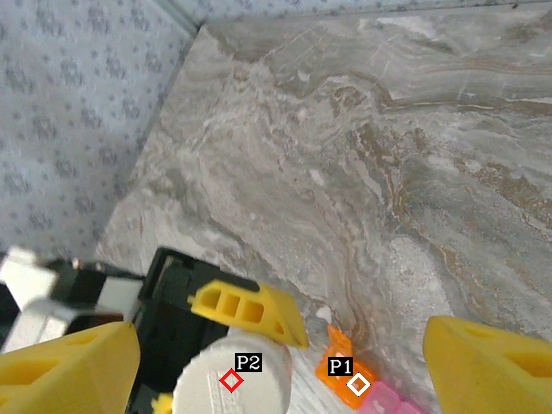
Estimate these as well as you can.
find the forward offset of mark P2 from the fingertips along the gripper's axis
Mark P2: 0.5 in.
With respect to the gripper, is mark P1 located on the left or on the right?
Right, no doubt.
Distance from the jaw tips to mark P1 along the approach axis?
6.3 in in the pointing direction.
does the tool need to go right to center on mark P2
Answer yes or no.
no
